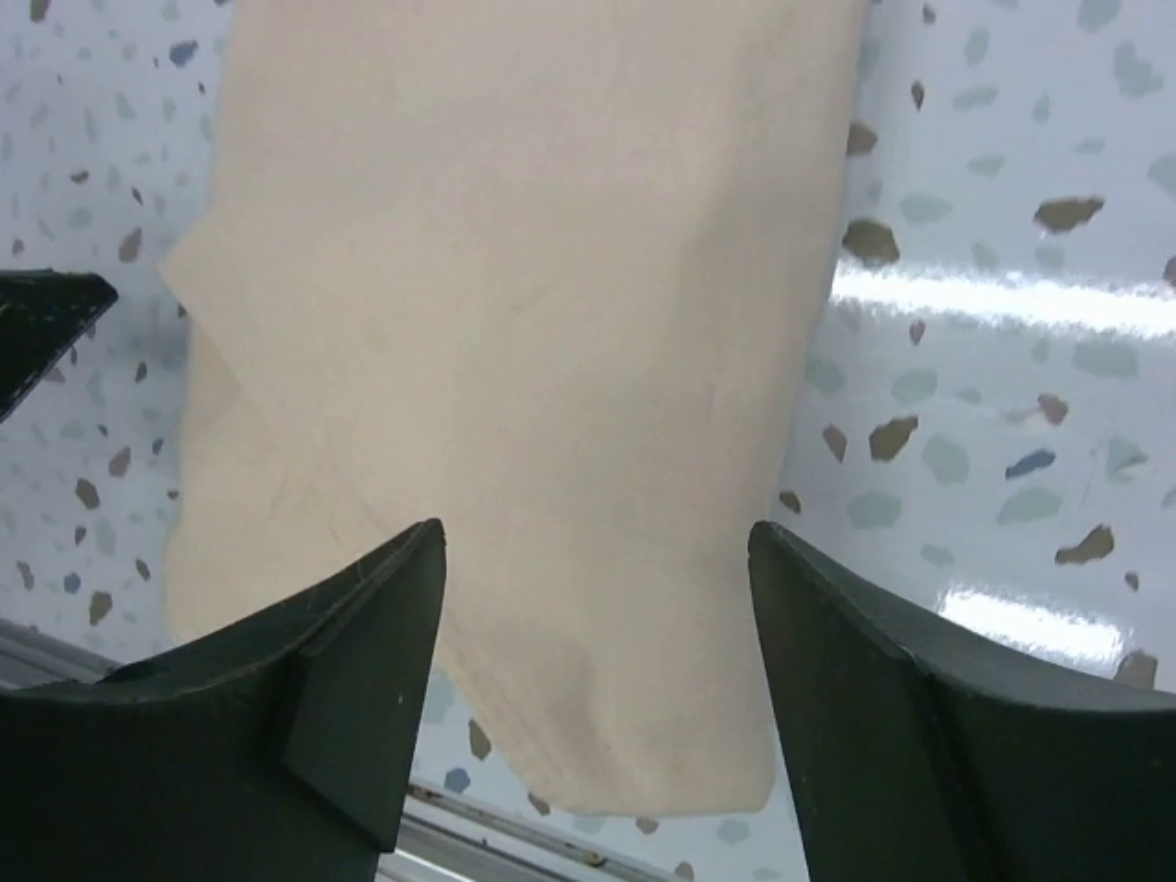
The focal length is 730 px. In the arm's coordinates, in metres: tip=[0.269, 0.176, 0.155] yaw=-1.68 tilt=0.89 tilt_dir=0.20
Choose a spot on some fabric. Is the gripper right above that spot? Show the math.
Fabric: at (500, 276)
Spot straight below the gripper: (699, 496)
Gap right in the image ≈ -0.072 m
Gap up in the image ≈ 0.076 m
Image right, in the arm's axes = (cos(yaw), sin(yaw)) = (cos(-1.68), sin(-1.68)) = (-0.109, -0.994)
Image up, in the arm's axes = (-sin(yaw), cos(yaw)) = (0.994, -0.109)
Move = gap right · image right + gap up · image up = -0.072 · (-0.109, -0.994) + 0.076 · (0.994, -0.109) = (0.083, 0.063) m
Target = tip + move = (0.269, 0.176) + (0.083, 0.063) = (0.352, 0.239) m
Distance to move = √(0.083² + 0.063²) = 0.104 m
Lined up (within 0.02 m)? 0.104 ≥ 0.02, so no
